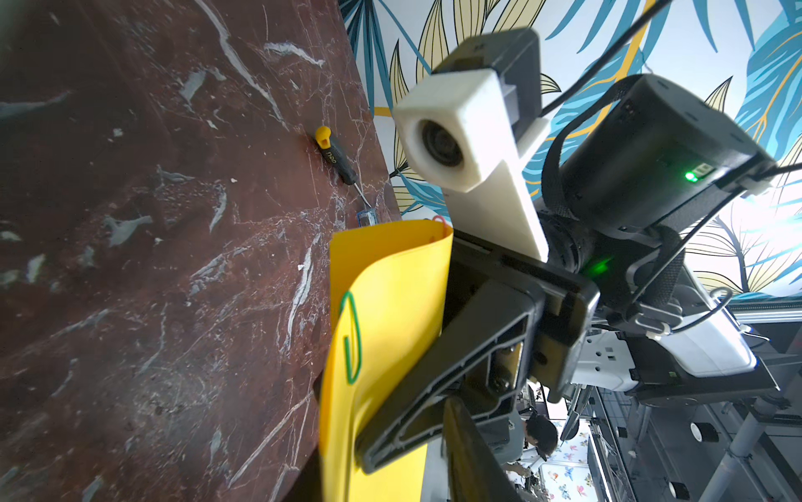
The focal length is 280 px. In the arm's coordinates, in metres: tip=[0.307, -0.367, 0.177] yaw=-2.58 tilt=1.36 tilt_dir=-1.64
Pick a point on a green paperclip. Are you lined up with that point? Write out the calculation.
Green paperclip: at (353, 339)
Spot straight below the gripper: (400, 408)
Error right in the picture ≈ -0.028 m
Error up in the picture ≈ 0.017 m
Picture right, in the arm's axes = (cos(yaw), sin(yaw)) = (cos(-2.58), sin(-2.58)) = (-0.846, -0.533)
Picture up, in the arm's axes = (-sin(yaw), cos(yaw)) = (0.533, -0.846)
Move = error right · picture right + error up · picture up = -0.028 · (-0.846, -0.533) + 0.017 · (0.533, -0.846) = (0.033, 0.001) m
Target = tip + move = (0.307, -0.367) + (0.033, 0.001) = (0.340, -0.366) m
Length of the move = √(0.033² + 0.001²) = 0.033 m
Lined up (within 0.02 m)? 0.033 ≥ 0.02, so no
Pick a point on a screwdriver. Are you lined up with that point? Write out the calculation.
Screwdriver: at (338, 158)
Spot straight below the gripper: (400, 408)
Error right in the picture ≈ 0.136 m, after correcting for the viewing angle (in raw pixels, the point is left of the landing spot)
Error up in the picture ≈ 0.258 m
Picture right, in the arm's axes = (cos(yaw), sin(yaw)) = (cos(-2.58), sin(-2.58)) = (-0.846, -0.533)
Picture up, in the arm's axes = (-sin(yaw), cos(yaw)) = (0.533, -0.846)
Move = error right · picture right + error up · picture up = 0.136 · (-0.846, -0.533) + 0.258 · (0.533, -0.846) = (0.022, -0.291) m
Target = tip + move = (0.307, -0.367) + (0.022, -0.291) = (0.329, -0.658) m
Length of the move = √(0.022² + (-0.291)²) = 0.292 m
Lined up (within 0.02 m)? 0.292 ≥ 0.02, so no
